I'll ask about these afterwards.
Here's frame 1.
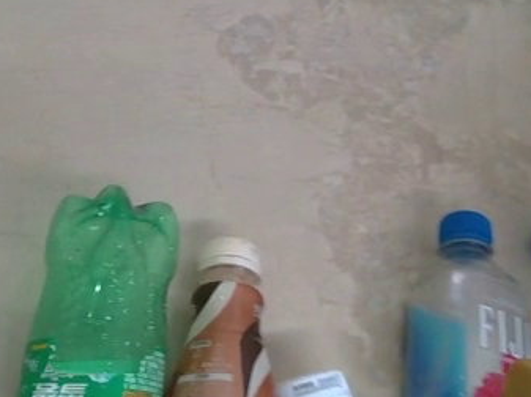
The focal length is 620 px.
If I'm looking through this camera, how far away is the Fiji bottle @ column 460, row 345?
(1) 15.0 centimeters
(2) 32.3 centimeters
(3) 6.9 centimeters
(2) 32.3 centimeters

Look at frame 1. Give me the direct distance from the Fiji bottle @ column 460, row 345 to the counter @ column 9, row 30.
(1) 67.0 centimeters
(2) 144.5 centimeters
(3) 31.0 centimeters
(3) 31.0 centimeters

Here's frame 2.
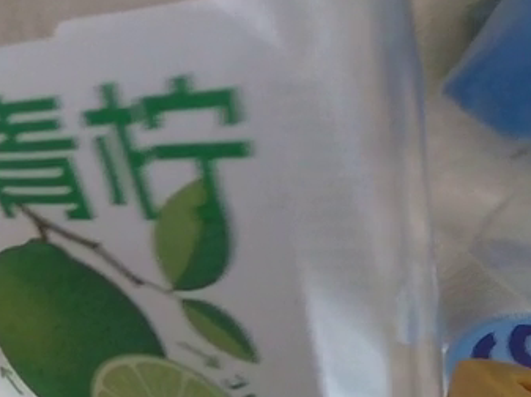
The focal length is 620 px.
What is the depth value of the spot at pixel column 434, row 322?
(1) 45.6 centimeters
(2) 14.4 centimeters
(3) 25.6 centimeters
(2) 14.4 centimeters

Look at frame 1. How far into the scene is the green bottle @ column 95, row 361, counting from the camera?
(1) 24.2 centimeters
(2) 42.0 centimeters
(1) 24.2 centimeters

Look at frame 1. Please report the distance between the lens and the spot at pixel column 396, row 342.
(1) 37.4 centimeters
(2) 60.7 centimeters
(1) 37.4 centimeters

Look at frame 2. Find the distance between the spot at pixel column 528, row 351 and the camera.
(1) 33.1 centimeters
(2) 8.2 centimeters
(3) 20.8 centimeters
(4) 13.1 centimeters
(4) 13.1 centimeters

